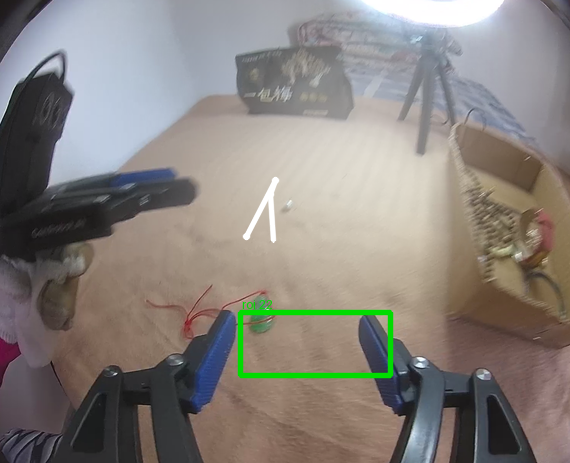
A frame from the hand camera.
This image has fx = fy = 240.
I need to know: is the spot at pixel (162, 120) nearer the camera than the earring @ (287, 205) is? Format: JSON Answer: {"result": false}
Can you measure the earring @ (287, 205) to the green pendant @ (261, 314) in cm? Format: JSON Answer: {"result_cm": 12.0}
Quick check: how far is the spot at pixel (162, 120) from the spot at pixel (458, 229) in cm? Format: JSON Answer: {"result_cm": 68.0}
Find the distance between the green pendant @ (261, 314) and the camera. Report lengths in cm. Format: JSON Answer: {"result_cm": 17.5}
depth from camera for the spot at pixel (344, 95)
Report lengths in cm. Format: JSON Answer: {"result_cm": 36.1}
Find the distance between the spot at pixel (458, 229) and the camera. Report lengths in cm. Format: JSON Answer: {"result_cm": 15.8}
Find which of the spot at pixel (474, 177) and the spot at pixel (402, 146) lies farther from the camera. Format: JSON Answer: {"result": "spot at pixel (402, 146)"}
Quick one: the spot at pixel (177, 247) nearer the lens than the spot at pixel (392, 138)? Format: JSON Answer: {"result": true}
